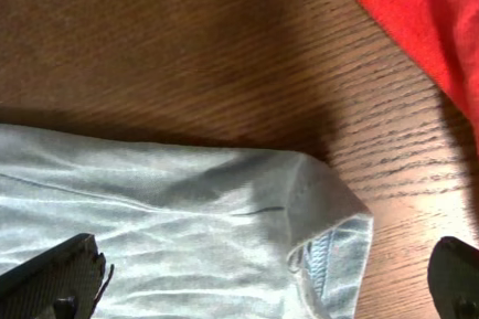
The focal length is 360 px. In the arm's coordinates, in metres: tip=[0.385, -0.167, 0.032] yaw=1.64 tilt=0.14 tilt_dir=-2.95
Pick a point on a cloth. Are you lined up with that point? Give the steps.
Cloth: pixel (230, 227)
Where the gripper would land: (267, 186)
Error right in the picture ~ -0.014 m
Error up in the picture ~ -0.018 m
Picture right, in the arm's axes = (cos(yaw), sin(yaw)) = (cos(1.64), sin(1.64)) = (-0.069, 0.998)
Picture up, in the arm's axes = (-sin(yaw), cos(yaw)) = (-0.998, -0.069)
Move = error right * picture right + error up * picture up = -0.014 * (-0.069, 0.998) + (-0.018) * (-0.998, -0.069) = (0.019, -0.013) m
Goal = tip + move = (0.385, -0.167) + (0.019, -0.013) = (0.404, -0.180) m
Length of the move = sqrt(0.019**2 + (-0.013)**2) = 0.023 m
Lined up (within 0.02 m)? 0.023 >= 0.02, so no
